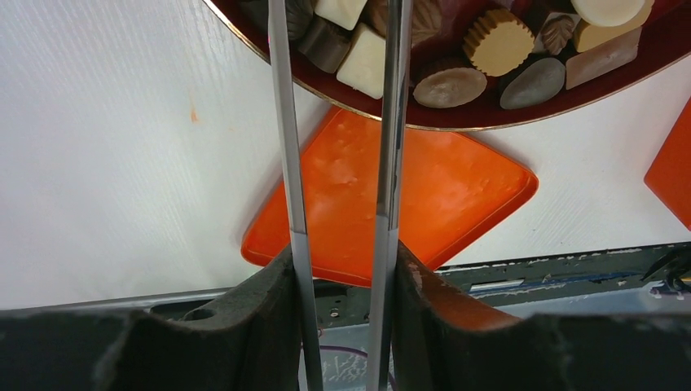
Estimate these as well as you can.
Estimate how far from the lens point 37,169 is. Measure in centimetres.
20.7 centimetres.
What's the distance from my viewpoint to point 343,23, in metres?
0.150 metres.
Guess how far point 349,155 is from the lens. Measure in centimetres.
22.9 centimetres.
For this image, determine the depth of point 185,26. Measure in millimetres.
159 millimetres.
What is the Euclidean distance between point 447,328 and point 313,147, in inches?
7.0 inches.
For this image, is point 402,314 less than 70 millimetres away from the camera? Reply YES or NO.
NO.
